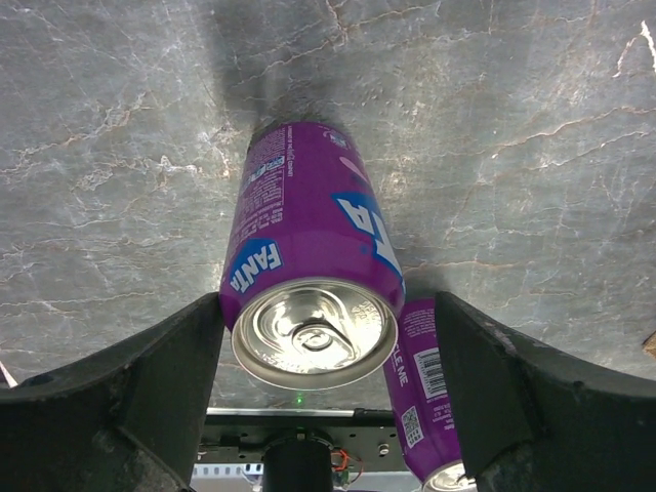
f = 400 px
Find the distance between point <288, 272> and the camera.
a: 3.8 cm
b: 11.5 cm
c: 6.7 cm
b
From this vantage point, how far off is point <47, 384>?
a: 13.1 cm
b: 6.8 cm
b
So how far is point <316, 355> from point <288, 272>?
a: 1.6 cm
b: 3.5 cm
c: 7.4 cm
b
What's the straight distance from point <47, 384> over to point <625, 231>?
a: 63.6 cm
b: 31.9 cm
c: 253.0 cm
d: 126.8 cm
b
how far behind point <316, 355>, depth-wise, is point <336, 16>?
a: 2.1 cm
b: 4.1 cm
b
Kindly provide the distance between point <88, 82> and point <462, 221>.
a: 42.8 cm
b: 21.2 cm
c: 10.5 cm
b
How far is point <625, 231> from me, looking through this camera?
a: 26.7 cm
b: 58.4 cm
a
